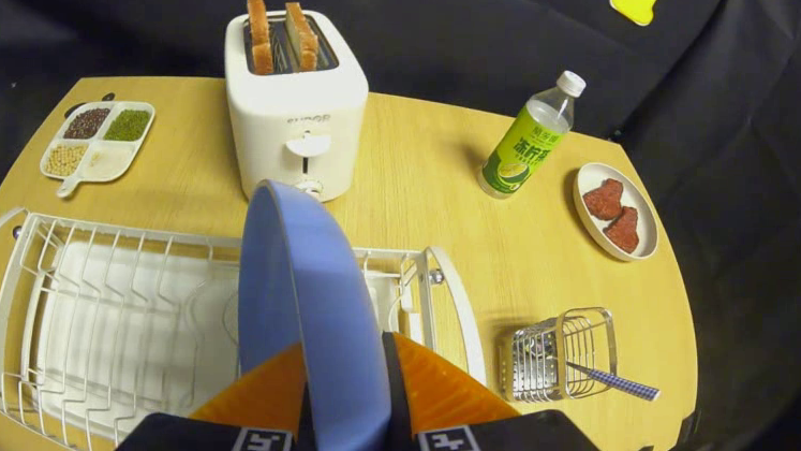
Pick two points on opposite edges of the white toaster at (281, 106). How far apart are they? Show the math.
Actual size ≈ 10.8 cm
Edges: (228, 106), (364, 106)
Apparent size = 364 − 228 = 136 px
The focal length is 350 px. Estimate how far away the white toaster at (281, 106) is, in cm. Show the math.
Distance from the camera = focal length × actual size ÷ apparent size = 350 × 10.8 ÷ 136 = 27.8 cm
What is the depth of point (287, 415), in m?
0.079
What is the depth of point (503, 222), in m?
0.424
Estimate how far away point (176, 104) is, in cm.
43.9
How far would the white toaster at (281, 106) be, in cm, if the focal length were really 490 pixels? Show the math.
Distance from the camera = focal length × actual size ÷ apparent size = 490 × 10.8 ÷ 136 = 38.9 cm
